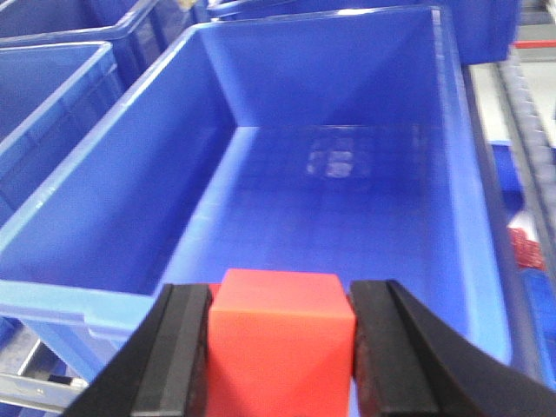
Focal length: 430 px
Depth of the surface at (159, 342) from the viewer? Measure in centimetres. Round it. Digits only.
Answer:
8
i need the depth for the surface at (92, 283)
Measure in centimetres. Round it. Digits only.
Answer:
42
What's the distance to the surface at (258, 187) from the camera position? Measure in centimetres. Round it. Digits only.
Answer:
59
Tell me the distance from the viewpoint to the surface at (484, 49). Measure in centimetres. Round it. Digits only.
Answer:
69
